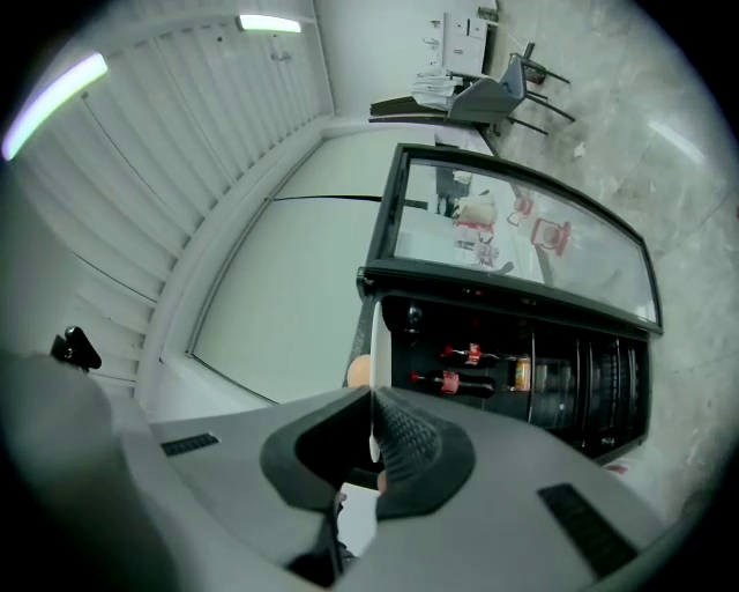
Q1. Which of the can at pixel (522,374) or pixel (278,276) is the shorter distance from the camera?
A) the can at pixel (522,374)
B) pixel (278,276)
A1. A) the can at pixel (522,374)

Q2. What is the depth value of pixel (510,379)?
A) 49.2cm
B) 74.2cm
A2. A) 49.2cm

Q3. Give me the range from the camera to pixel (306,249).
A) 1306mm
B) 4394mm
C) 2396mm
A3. A) 1306mm

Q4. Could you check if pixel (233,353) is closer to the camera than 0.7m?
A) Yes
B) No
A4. B) No

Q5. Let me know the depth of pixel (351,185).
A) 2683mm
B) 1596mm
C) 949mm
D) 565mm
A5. B) 1596mm

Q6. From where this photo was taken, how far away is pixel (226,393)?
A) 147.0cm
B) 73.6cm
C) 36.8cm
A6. B) 73.6cm

